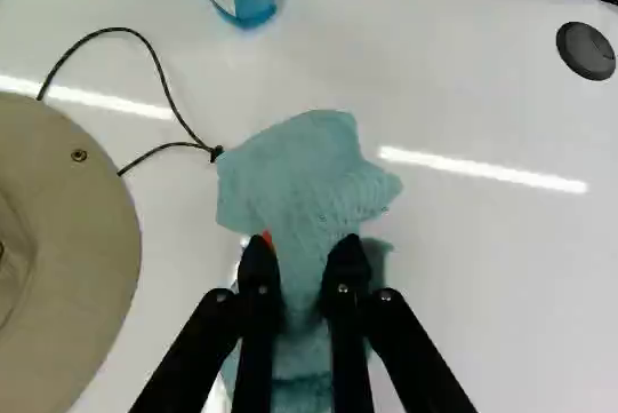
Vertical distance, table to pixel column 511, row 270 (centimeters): 0.0
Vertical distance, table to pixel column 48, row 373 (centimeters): 1.6
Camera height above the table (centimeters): 27.1
